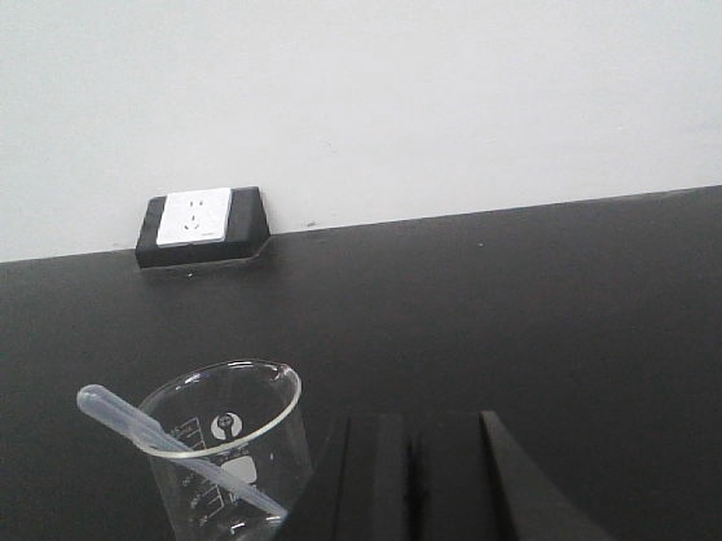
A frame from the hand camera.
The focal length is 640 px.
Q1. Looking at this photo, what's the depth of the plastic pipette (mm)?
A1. 263 mm

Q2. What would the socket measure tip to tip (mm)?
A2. 152 mm

